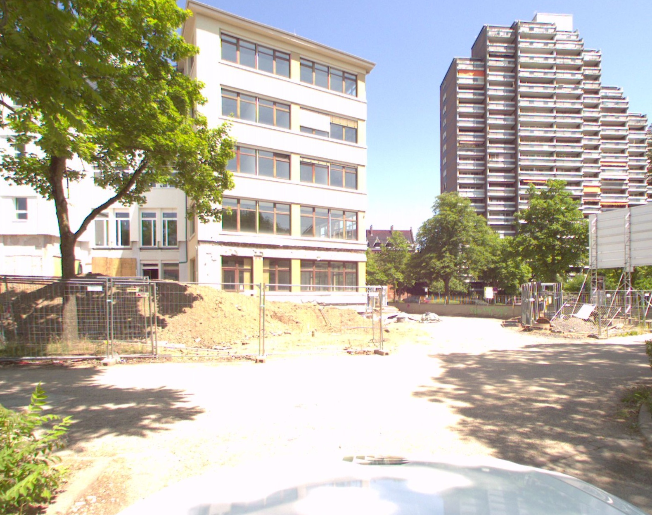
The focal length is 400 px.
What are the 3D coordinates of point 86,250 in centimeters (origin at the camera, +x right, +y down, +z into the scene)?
(-1904, -33, 3480)

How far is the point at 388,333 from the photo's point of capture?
18.7 m

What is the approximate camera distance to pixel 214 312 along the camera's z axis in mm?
15902

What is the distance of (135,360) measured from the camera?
1022 cm

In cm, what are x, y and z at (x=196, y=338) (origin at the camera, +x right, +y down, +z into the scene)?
(-439, 281, 1412)

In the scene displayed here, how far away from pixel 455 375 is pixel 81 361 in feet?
29.0

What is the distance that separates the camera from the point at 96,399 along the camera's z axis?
256 inches

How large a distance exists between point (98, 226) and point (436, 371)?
121 ft

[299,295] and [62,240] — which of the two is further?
[299,295]

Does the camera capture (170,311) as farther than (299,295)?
No

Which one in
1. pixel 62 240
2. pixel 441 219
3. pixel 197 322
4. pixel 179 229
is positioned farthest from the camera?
pixel 441 219

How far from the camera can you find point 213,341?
14323 mm

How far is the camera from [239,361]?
34.1ft

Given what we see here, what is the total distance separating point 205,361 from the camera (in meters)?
10.4

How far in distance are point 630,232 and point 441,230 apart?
22.7 m

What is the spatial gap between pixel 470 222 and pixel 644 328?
86.0 ft

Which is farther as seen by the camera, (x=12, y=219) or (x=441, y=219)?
(x=441, y=219)

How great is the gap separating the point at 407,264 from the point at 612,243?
74.0 feet

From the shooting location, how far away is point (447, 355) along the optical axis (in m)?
11.0

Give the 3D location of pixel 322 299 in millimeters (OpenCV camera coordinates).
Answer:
(-179, 3344, 31966)

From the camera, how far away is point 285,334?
1745 centimetres

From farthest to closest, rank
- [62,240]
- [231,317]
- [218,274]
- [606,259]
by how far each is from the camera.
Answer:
1. [218,274]
2. [606,259]
3. [231,317]
4. [62,240]

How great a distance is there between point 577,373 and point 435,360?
3.35 meters
